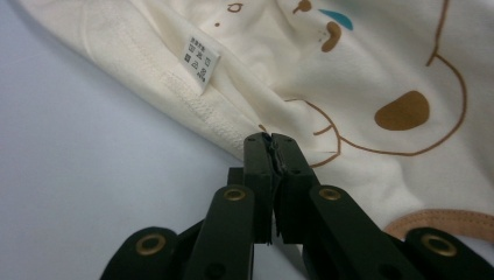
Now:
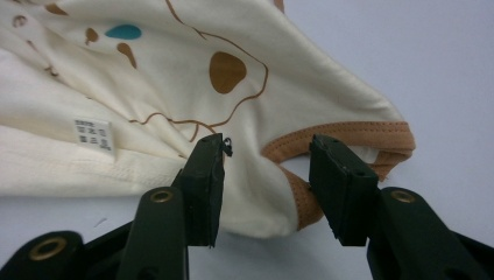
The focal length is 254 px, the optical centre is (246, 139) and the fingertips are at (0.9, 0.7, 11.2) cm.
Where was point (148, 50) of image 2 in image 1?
[352, 44]
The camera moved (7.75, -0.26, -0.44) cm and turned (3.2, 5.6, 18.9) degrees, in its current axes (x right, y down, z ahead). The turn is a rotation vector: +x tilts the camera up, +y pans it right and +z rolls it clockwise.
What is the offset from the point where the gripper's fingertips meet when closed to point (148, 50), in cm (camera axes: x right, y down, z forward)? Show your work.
Same point in image 1: (352, 44)
Lens distortion: small
Corrected for the turn = (352, 44) rotated by (-3.2, -5.6, -18.9) degrees = (291, 38)
Shift in x = 291 - 148 = 143 px
Pixels from centre = 291 - 246 = 45 px
Depth = (focal length * move right - pixels from centre * move ahead) / shift = (254 * 7.75 - 45 * (-0.44)) / 143 = (1968.5 - (-19.8)) / 143 = 1988.3 / 143 = 13.9 cm
Right of the camera = (x - centre x) * depth / focal length = (148 - 246) * 13.9 / 254 = -5.4 cm
Down from the camera = (y - centre y) * depth / focal length = (50 - 139) * 13.9 / 254 = -4.9 cm
From the fingertips = (right, down, depth) - fingertips = (-5.4, -4.9, 13.9) - (0.9, 0.7, 11.2) = (-6.3, -5.6, 2.7) cm
If I closed now, would that point be between the fingertips? no
